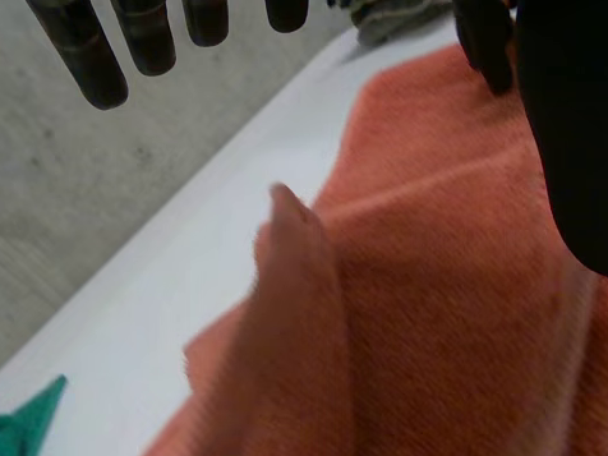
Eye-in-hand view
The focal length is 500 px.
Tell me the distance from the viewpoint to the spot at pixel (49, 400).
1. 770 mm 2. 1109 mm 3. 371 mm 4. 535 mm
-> 3. 371 mm
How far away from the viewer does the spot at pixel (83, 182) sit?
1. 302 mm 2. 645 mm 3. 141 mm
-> 2. 645 mm
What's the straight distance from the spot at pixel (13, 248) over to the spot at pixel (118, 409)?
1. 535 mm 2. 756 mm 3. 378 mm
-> 3. 378 mm
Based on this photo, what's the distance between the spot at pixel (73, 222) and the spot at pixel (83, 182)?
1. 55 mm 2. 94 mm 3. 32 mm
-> 1. 55 mm
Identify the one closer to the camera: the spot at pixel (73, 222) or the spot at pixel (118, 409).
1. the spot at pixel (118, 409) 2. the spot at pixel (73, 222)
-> 1. the spot at pixel (118, 409)
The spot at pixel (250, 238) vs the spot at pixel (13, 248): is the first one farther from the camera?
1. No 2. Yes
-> 1. No
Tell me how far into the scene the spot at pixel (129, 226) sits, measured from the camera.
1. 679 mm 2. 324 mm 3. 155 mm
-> 1. 679 mm
